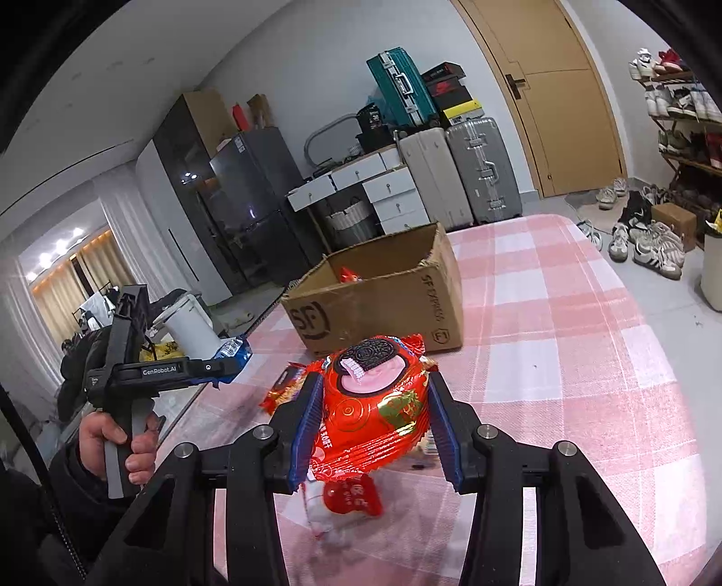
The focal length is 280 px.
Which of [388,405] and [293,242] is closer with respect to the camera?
[388,405]

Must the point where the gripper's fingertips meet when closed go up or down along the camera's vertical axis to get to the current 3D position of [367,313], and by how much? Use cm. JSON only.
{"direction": "up", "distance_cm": 3.5}

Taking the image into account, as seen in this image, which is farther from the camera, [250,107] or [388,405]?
[250,107]

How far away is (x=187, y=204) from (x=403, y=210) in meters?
2.652

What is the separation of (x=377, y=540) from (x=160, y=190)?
13.535 ft

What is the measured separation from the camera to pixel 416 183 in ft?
6.553

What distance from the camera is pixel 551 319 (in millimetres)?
276

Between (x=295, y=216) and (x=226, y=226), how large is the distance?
95.4 cm

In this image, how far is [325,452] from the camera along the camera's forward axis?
4.13 inches

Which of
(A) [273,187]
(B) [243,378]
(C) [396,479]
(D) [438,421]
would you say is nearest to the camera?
(D) [438,421]

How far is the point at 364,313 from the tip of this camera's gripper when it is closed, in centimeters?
19.4

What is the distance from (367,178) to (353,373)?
225.2 cm

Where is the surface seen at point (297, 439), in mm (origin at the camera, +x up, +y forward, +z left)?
(-39, 77, 23)

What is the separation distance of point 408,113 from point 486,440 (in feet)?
7.433

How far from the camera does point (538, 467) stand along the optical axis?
6.3cm

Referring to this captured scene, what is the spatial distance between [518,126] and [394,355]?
258.8cm

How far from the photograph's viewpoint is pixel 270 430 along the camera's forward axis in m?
0.077

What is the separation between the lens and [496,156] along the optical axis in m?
1.630

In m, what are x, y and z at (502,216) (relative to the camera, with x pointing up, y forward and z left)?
(0.723, 1.864, -0.981)

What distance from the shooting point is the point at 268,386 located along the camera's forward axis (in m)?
0.401

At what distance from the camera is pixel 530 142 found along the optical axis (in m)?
1.781

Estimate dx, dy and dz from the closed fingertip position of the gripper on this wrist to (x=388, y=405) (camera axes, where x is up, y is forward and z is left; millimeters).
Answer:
(-1, -25, -5)

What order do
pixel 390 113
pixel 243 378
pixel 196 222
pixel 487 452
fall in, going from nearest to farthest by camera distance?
pixel 487 452 < pixel 243 378 < pixel 390 113 < pixel 196 222

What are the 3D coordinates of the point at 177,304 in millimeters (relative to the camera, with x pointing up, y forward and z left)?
(27, 838, 721)

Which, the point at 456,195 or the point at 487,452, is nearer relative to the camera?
the point at 487,452

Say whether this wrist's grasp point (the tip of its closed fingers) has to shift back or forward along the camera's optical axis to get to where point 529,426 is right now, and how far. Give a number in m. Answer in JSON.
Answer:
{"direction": "forward", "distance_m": 0.059}

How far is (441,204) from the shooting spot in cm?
203.2
